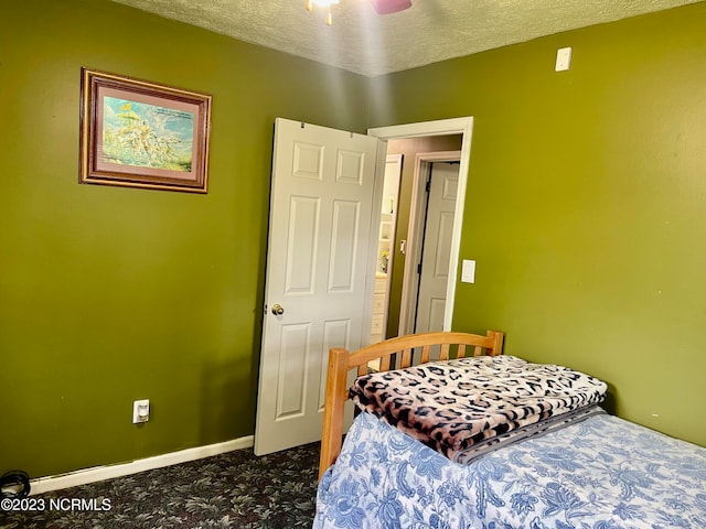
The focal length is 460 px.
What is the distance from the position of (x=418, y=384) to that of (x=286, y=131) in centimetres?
156

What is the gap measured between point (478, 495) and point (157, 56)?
7.62 feet

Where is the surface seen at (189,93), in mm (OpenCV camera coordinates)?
(-832, -871, 2348)

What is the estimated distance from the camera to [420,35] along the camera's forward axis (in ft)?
7.29

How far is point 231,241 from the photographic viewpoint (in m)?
2.59

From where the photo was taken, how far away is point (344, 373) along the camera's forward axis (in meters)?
1.78

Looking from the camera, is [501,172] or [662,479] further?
[501,172]

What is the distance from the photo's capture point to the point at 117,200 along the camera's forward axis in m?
2.23

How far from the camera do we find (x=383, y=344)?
6.09 ft

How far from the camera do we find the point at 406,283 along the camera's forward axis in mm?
4020

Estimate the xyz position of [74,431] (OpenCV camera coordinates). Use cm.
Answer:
(-136, 81, 225)

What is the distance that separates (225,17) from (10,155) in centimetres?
113

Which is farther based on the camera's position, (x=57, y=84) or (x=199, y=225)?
(x=199, y=225)

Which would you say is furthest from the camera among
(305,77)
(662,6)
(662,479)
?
(305,77)

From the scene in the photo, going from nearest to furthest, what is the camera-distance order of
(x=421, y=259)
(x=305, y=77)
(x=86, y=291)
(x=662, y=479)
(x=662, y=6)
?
(x=662, y=479) < (x=662, y=6) < (x=86, y=291) < (x=305, y=77) < (x=421, y=259)

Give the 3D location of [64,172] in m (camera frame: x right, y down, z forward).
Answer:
(-1.30, -0.42, 2.09)

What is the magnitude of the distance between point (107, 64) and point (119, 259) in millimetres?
910

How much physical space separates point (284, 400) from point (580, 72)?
2.27 metres

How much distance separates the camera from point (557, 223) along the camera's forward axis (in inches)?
81.7

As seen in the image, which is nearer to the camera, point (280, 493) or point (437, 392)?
point (437, 392)

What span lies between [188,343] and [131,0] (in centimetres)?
168

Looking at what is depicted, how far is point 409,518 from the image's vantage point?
1.46 metres

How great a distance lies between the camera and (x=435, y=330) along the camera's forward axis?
3.99 m
